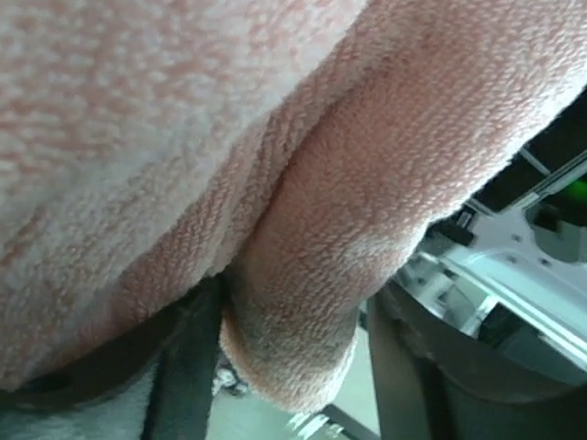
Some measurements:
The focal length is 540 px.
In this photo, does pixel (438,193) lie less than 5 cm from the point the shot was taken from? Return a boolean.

False

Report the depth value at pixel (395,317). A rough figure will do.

Pixel (395,317) sits 11 cm from the camera.

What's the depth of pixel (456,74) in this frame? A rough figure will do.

Pixel (456,74) sits 9 cm from the camera.

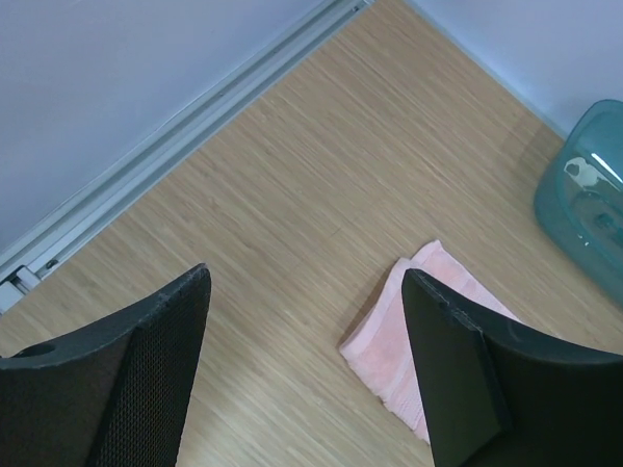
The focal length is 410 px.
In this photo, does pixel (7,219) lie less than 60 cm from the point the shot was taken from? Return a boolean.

True

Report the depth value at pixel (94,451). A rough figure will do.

Pixel (94,451) sits 7 cm from the camera.

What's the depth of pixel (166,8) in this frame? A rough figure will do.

Pixel (166,8) sits 36 cm from the camera.

